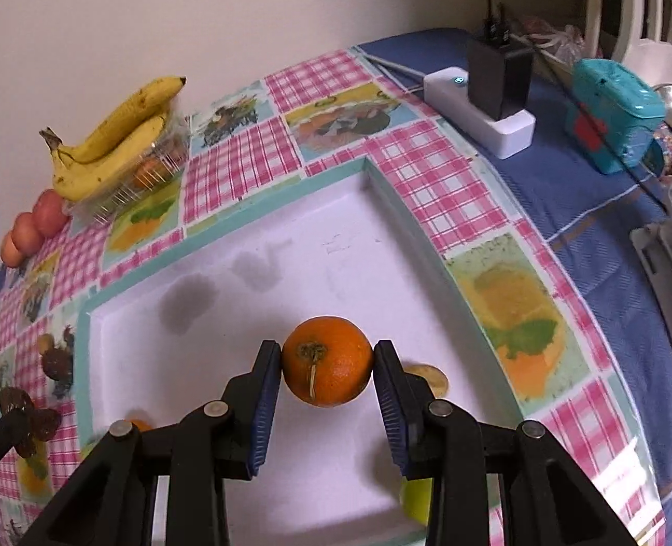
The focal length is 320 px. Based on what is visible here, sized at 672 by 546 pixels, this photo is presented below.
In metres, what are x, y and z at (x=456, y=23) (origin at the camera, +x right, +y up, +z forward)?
(0.204, 0.408, 0.375)

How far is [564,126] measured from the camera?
0.753 ft

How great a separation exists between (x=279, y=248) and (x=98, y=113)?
39.9 centimetres

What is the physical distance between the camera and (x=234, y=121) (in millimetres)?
352

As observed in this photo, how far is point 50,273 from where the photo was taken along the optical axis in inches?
12.53

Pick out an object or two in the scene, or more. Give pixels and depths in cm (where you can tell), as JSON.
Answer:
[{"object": "stand", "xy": [665, 284]}, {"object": "orange", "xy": [328, 367], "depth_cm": 10.1}, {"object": "teal box", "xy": [616, 119]}, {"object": "white power strip", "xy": [477, 116], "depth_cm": 22.6}]

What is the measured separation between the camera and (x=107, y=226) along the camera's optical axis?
31.9 centimetres

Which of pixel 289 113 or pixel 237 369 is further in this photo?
pixel 289 113

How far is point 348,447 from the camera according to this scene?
0.523 ft

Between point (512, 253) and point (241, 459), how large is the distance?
19.9cm

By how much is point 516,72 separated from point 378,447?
0.884ft

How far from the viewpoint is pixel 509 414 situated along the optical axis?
0.134 m

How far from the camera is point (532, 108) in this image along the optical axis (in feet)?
0.826

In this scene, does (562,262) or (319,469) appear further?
(562,262)

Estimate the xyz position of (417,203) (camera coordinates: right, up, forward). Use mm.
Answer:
(60, 51, 225)

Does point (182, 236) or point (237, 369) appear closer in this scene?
point (237, 369)

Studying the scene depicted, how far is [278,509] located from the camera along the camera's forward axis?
0.487ft
